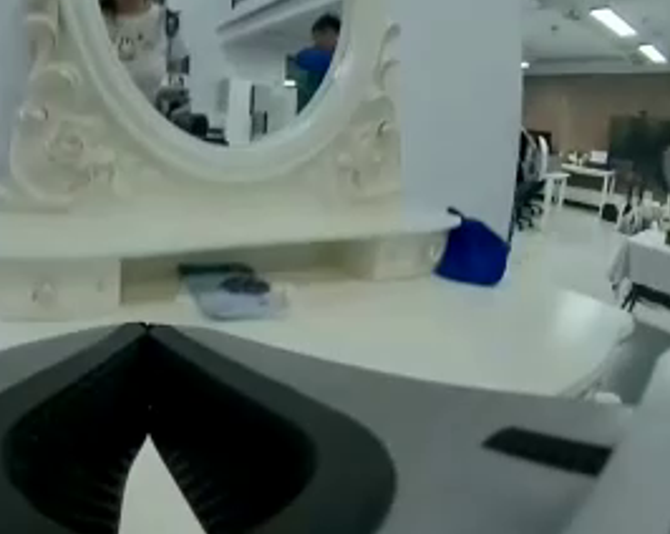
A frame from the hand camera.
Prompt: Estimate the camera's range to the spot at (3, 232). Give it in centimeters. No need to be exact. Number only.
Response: 32

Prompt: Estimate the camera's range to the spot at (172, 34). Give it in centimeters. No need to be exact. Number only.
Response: 44

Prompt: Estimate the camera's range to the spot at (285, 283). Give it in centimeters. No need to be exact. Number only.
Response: 59

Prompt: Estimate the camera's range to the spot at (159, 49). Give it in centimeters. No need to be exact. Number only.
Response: 43

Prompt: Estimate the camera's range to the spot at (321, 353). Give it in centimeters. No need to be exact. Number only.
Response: 45

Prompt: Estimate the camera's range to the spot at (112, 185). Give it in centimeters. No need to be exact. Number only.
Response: 44

